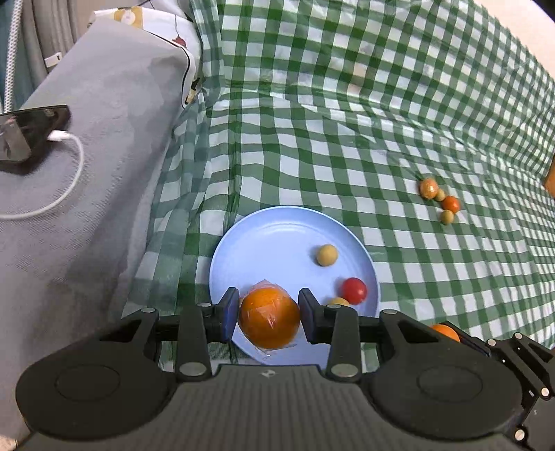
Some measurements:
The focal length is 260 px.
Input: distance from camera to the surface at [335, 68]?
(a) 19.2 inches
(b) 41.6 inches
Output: a
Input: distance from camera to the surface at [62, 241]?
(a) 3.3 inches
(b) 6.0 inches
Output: b
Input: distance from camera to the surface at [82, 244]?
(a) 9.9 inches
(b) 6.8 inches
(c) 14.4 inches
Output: b
